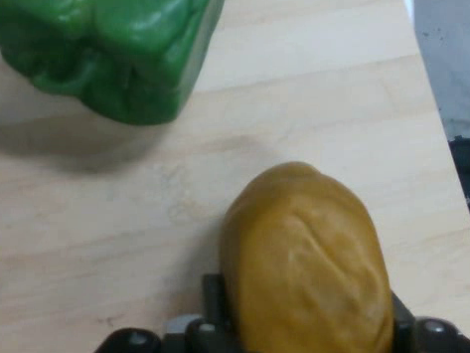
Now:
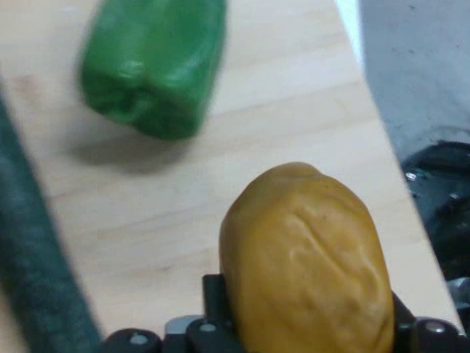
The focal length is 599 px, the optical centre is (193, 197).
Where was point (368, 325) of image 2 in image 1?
moved
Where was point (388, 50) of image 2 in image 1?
hidden
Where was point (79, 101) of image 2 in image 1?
[0, 57]
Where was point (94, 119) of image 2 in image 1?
[20, 86]
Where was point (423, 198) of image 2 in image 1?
hidden
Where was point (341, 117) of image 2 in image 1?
[385, 108]
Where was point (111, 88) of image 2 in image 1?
[38, 36]
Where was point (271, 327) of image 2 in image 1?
moved
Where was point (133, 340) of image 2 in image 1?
on the gripper
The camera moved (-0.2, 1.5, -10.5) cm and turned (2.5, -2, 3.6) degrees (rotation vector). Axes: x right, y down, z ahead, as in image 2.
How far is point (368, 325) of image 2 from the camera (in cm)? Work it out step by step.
Same point in image 1: it moved, so can't triangulate
Depth by eye ≈ 14.0 cm
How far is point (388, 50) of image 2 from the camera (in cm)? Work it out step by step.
Same point in image 1: hidden, so can't triangulate
Depth by eye ≈ 95.2 cm
